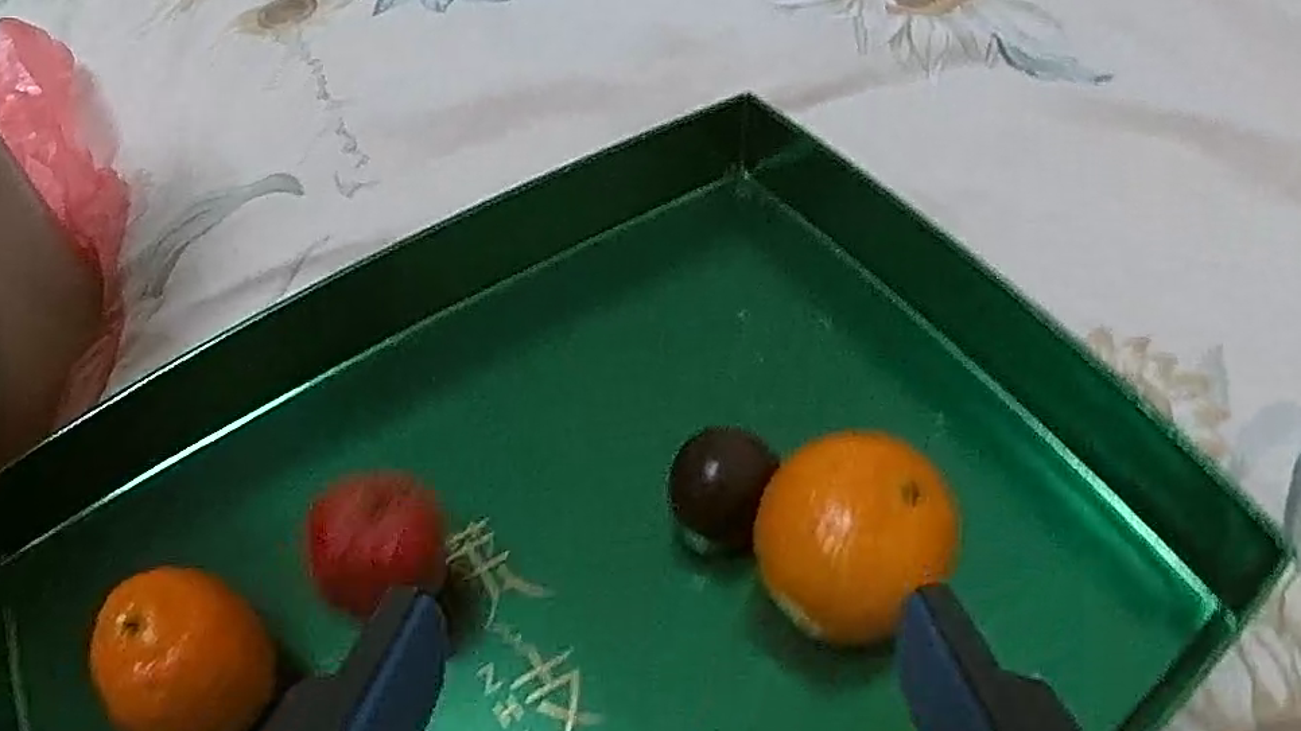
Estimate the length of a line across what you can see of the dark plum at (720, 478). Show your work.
Actual span ≈ 3.0 cm
Endpoints: (697, 550), (737, 427)
Span in the image = √((737 − 697)² + (550 − 427)²) = 129 px
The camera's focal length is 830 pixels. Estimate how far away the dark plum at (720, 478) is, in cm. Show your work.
Depth = focal length × actual span / span in the image = 830 × 3.0 / 129 = 19.3 cm
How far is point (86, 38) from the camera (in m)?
0.40
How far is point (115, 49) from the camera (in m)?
0.38
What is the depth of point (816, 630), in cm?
16.7
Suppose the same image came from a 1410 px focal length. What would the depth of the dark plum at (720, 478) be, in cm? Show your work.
Depth = focal length × actual span / span in the image = 1410 × 3.0 / 129 = 32.8 cm
